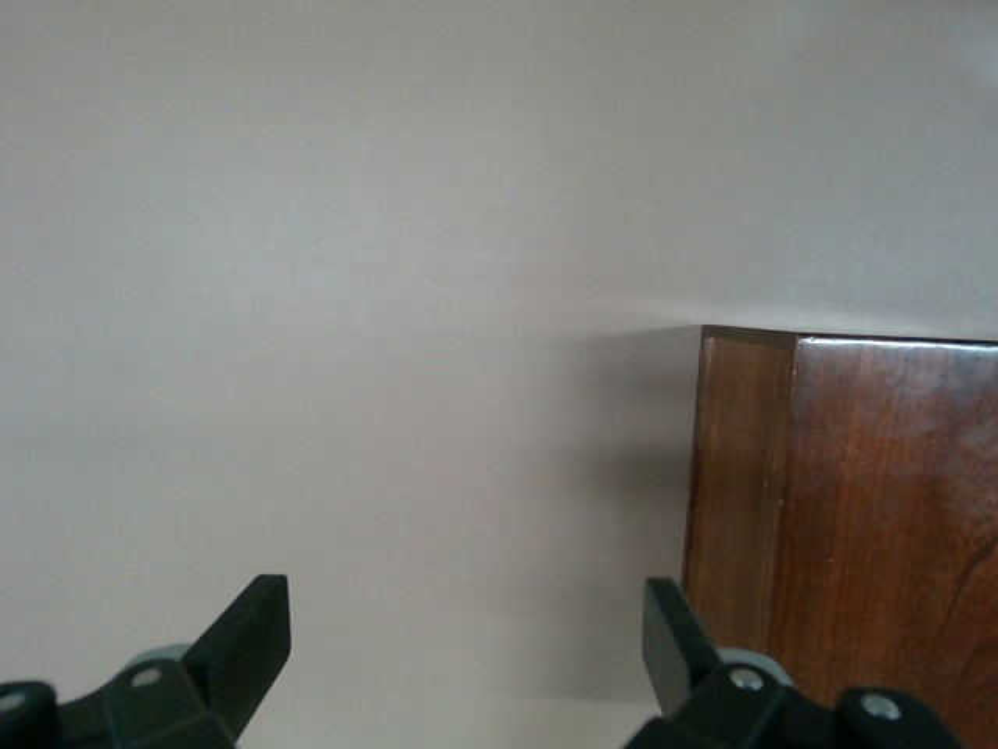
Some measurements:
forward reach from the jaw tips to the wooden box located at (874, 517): 23 centimetres
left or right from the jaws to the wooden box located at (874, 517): right
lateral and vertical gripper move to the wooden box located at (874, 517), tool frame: 26 centimetres right; 5 centimetres down
